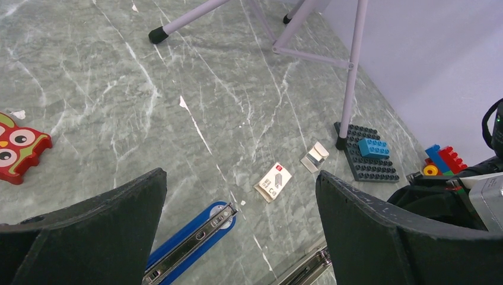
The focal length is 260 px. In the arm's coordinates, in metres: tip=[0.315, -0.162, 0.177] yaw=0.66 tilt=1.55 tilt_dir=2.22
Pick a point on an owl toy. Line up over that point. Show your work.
Owl toy: pixel (25, 142)
Spot straight below the gripper: (173, 243)
Offset right in the picture: about -0.153 m
Offset up in the picture: about 0.064 m
Picture right, in the arm's axes = (cos(yaw), sin(yaw)) = (cos(0.66), sin(0.66)) = (0.790, 0.613)
Picture up, in the arm's axes = (-sin(yaw), cos(yaw)) = (-0.613, 0.790)
Move = offset right * picture right + offset up * picture up = -0.153 * (0.790, 0.613) + 0.064 * (-0.613, 0.790) = (-0.160, -0.043) m
New position = tip + move = (0.315, -0.162) + (-0.160, -0.043) = (0.155, -0.205) m
Length of the move = sqrt((-0.160)^2 + (-0.043)^2) = 0.166 m
Lined up before the move (within 0.02 m)? 0.166 >= 0.02, so no
